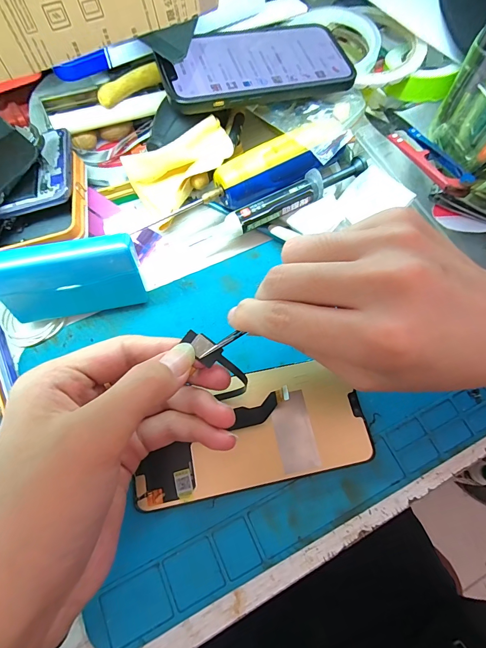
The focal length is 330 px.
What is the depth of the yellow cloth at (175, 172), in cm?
26.3
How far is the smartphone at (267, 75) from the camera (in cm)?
25.5
